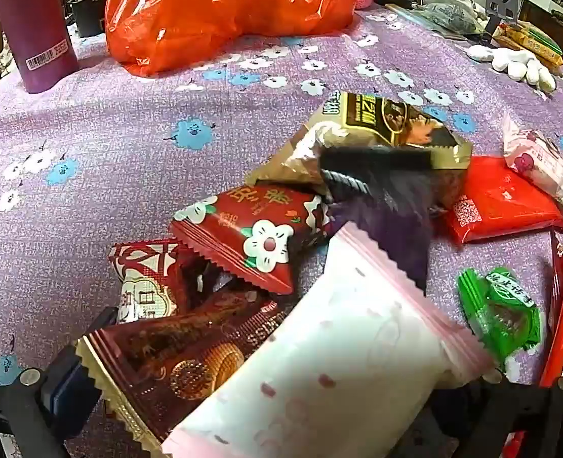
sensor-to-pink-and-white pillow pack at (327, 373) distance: 2.7 inches
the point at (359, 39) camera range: 10.0 inches
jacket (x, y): No jacket visible
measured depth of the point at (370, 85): 8.3 inches
